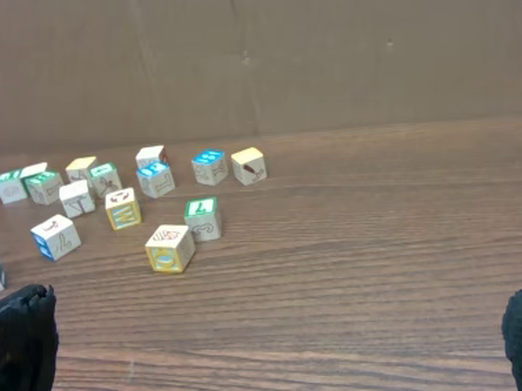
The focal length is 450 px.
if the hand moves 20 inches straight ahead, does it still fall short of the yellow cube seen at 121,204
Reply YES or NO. NO
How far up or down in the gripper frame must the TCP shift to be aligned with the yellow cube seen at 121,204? 7.1 inches down
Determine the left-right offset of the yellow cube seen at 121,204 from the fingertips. 7.1 inches to the left
